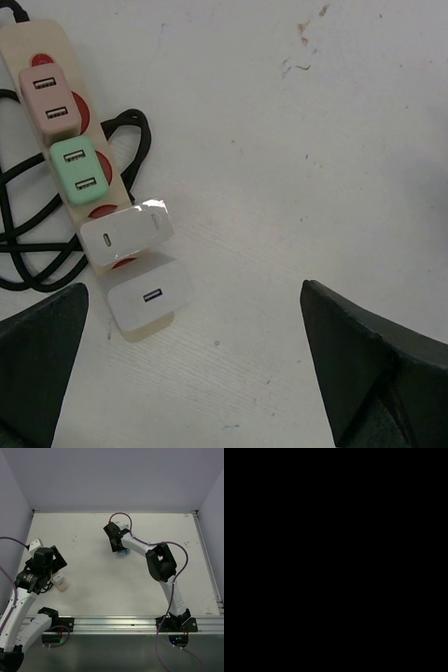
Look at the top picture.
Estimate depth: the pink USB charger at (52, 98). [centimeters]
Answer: I'd say 21.5 centimeters.
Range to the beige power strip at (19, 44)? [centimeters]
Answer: 24.6 centimeters, roughly.
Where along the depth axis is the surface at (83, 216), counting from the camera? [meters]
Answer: It's roughly 0.265 meters from the lens.
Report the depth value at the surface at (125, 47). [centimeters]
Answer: Approximately 32.1 centimeters.
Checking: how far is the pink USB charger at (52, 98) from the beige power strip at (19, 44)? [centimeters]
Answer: roughly 6.9 centimeters
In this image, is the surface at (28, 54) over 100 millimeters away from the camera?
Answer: Yep.
